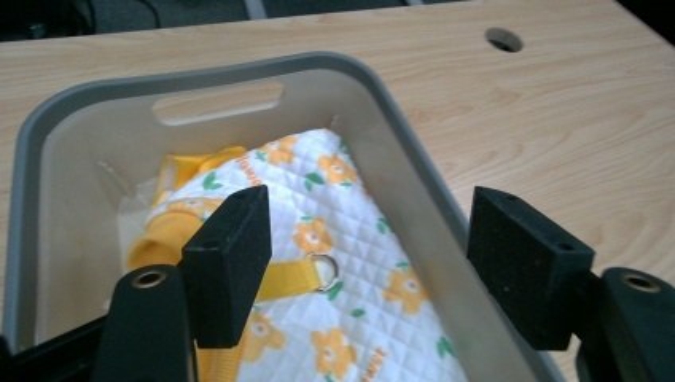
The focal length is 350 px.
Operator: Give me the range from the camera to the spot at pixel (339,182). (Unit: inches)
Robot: approximately 8.9 inches
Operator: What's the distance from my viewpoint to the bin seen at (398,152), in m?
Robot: approximately 0.212 meters
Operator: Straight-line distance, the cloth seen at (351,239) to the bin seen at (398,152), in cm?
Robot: approximately 6.2 centimeters
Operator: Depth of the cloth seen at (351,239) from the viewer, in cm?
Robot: approximately 22.0 centimeters
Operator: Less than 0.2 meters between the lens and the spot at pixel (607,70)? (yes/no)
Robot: no
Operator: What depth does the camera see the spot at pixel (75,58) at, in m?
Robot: approximately 0.314 meters
